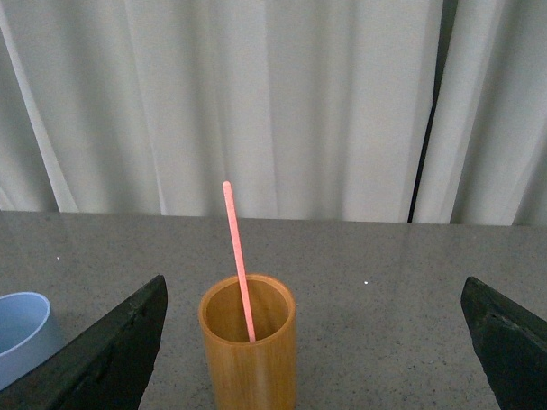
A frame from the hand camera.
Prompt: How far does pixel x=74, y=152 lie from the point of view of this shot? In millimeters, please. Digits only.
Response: 623

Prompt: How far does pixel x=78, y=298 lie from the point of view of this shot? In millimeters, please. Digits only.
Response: 491

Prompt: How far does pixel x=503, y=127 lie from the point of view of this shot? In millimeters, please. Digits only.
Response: 559

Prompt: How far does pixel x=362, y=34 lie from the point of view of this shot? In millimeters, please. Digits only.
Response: 496

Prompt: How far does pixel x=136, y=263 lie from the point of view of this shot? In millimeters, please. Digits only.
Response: 553

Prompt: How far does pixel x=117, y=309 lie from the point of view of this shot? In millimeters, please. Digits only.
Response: 83

